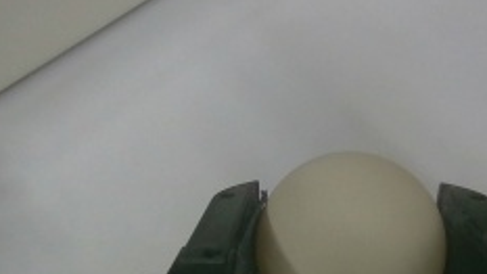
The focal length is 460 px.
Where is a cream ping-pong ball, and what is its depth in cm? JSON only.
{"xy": [366, 254], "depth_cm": 8.0}
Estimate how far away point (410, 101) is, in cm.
28.3
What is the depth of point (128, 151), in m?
0.273
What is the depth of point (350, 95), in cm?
28.5
